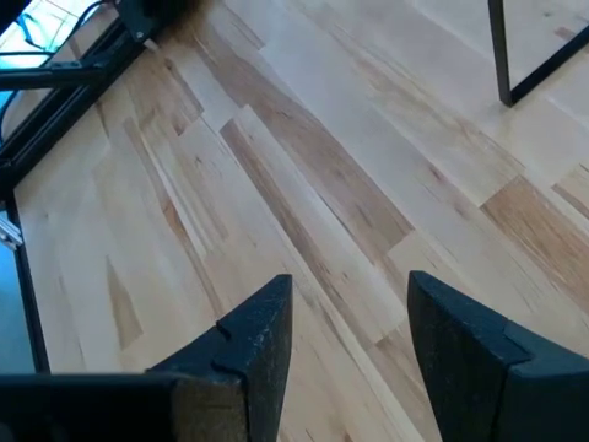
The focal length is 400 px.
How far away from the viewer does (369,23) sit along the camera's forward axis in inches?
15.27

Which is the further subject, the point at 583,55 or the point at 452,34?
the point at 452,34

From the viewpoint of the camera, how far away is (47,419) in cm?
3.7

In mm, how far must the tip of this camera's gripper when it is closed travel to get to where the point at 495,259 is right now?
205

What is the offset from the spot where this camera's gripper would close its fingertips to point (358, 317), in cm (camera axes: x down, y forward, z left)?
(5.6, 19.8, -3.4)

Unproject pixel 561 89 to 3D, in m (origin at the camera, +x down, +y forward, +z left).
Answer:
(-0.097, 0.282, -0.197)

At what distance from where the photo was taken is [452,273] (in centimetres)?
28.3

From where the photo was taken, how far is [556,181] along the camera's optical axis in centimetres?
26.7

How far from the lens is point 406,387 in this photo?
0.275m

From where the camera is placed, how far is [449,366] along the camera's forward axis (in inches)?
3.03

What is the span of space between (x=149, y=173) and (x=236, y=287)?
0.199 metres

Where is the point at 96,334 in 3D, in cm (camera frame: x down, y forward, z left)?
(12.3, 43.8, 21.4)

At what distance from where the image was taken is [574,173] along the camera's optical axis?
263mm

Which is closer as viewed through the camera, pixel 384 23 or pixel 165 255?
pixel 384 23

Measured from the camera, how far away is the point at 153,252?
43.3cm

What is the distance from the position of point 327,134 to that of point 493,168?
0.150 m

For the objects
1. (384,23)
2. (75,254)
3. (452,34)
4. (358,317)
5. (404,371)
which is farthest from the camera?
(75,254)

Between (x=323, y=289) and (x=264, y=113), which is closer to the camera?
(x=323, y=289)

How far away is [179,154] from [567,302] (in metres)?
0.396

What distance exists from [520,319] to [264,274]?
205mm

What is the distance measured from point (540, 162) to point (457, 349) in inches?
10.13

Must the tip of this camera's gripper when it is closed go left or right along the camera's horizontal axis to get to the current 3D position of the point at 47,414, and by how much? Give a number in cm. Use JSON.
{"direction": "left", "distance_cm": 3.8}

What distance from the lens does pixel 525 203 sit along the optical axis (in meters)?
0.272

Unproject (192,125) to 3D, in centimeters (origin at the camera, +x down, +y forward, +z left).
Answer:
(-11.0, 46.7, 11.8)

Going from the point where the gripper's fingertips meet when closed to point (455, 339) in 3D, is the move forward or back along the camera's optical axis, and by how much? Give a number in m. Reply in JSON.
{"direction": "back", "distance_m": 0.034}

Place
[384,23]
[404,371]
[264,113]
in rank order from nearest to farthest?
[404,371] < [384,23] < [264,113]

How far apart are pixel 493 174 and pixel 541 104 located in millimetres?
63
